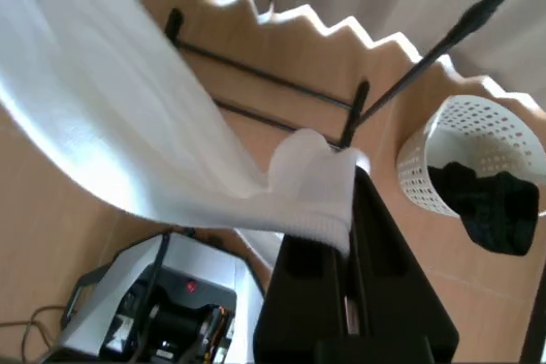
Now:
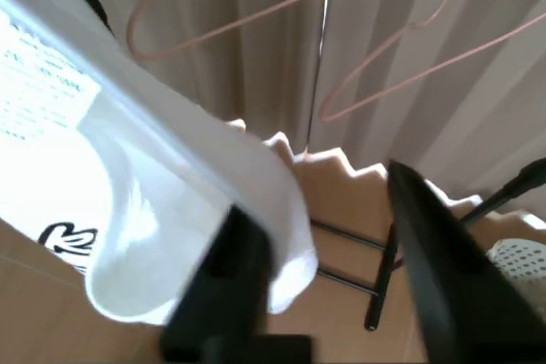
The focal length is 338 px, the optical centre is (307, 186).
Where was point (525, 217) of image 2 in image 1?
[486, 83]
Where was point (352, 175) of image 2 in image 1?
[324, 33]
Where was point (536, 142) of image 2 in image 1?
out of view
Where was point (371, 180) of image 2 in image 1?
[343, 36]
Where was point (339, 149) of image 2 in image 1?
[307, 6]
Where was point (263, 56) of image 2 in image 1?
out of view
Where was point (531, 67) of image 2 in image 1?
out of view
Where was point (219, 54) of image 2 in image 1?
out of view
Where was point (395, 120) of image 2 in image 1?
out of view
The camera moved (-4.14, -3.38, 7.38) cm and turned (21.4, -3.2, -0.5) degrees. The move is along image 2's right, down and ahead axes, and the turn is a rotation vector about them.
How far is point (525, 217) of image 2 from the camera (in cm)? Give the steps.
Same point in image 1: (486, 83)
Lens distortion: small
Without the rotation = (486, 83) rotated by (-21.4, 3.2, 0.5) degrees = (503, 213)
Parallax in x = 503 - 525 = -22 px
Pixels from centre = 503 - 307 = 196 px
Depth = (focal length * move right - pixels from centre * move ahead) / parallax = (338 * (-4.14) - 196 * 7.38) / (-22) = (-1399.32 - 1446.48) / (-22) = -2845.8 / (-22) = 129.4 cm
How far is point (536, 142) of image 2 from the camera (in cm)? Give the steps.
Same point in image 1: out of view, so can't triangulate
Depth by eye ≈ 93.0 cm
